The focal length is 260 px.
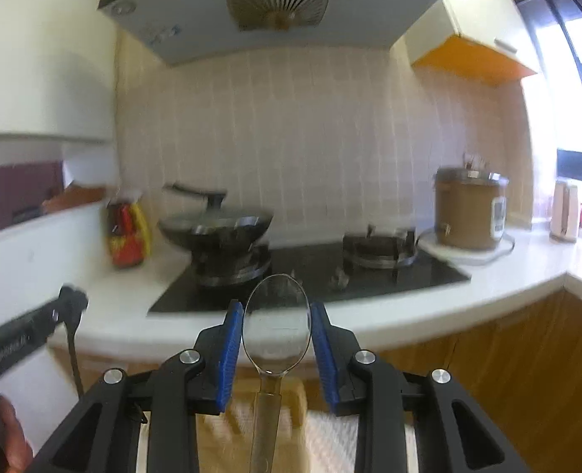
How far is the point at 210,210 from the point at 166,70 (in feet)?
2.243

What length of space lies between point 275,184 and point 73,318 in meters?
0.824

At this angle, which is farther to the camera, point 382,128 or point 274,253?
point 382,128

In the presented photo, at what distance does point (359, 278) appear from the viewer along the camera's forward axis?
1.860ft

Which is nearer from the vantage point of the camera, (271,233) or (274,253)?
(274,253)

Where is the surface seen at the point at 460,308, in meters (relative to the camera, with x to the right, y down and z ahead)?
(0.316, 0.129, 0.390)

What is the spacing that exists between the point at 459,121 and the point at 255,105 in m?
0.863

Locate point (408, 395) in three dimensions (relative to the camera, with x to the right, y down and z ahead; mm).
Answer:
(37, 49, 63)

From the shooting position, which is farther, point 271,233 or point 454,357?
point 271,233

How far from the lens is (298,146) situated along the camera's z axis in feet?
2.900

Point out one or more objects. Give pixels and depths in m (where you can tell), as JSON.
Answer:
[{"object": "clear plastic spoon", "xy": [277, 330]}, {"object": "brown cooker", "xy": [472, 209], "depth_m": 0.623}, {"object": "basket", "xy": [226, 456], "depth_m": 0.180}]

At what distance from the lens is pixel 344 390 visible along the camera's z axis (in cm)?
6.8

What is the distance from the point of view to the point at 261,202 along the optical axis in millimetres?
926

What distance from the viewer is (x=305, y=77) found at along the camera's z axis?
820 mm

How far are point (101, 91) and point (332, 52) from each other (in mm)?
905

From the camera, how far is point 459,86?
2.700ft

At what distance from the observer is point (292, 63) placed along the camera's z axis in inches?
31.63

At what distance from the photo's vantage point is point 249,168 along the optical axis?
89.5cm
